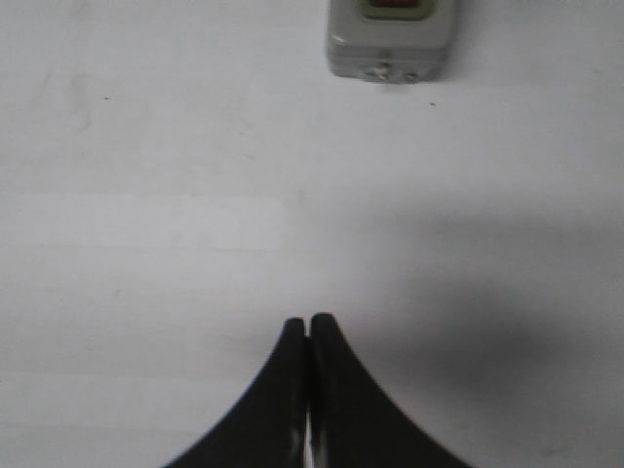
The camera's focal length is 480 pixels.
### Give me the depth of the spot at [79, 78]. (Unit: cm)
27.5 cm

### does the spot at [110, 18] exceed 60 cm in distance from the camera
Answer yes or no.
No

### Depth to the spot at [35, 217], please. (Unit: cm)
27.5 cm

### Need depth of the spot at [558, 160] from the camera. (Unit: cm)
27.5 cm

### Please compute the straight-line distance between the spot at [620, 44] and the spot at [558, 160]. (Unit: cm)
7.6 cm

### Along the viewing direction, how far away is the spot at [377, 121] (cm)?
27.6 cm

